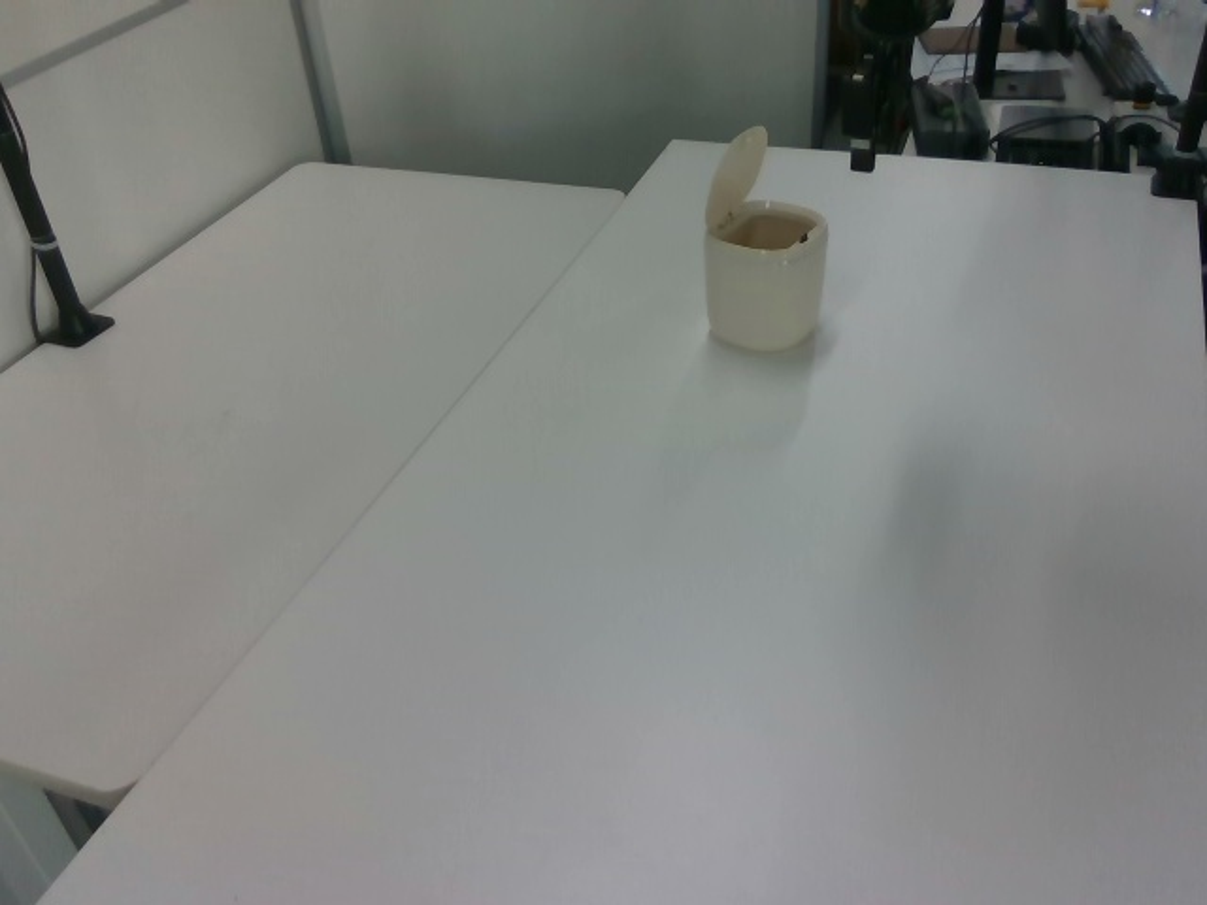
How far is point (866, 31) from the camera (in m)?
0.965
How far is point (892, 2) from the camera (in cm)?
94.5
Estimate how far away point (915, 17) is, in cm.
95.9
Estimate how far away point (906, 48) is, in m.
1.008
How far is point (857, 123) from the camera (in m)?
1.008
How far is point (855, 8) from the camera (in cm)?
96.1
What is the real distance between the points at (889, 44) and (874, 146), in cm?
8.7
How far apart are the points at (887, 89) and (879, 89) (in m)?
0.008
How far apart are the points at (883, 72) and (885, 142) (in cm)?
10.6
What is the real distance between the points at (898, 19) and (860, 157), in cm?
12.4
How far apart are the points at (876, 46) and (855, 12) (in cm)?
3.3
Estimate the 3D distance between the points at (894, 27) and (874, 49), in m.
0.024
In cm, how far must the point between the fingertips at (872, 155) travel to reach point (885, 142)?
2.9
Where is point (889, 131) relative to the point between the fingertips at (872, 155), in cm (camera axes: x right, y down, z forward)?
1.8, -2.5, 0.8
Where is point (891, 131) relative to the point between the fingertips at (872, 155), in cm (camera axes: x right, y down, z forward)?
1.9, -2.5, 0.7
